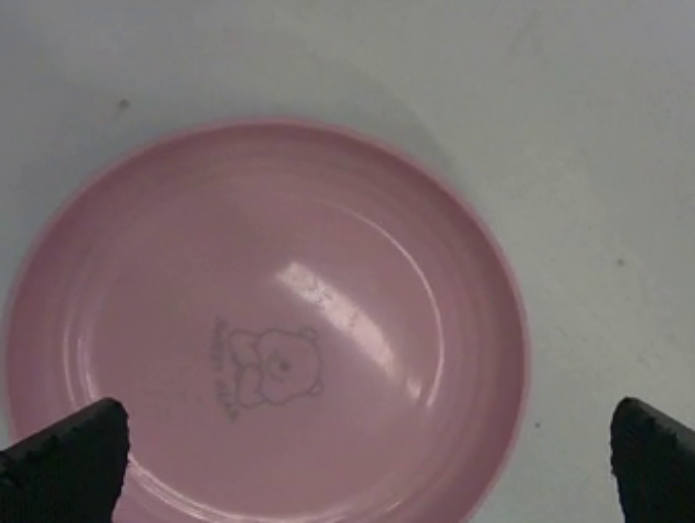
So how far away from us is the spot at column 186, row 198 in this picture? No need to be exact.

33cm

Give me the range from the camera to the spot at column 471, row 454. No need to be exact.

33cm

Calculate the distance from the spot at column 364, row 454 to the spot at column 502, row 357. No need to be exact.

8cm

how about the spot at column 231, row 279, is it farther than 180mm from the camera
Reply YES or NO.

YES

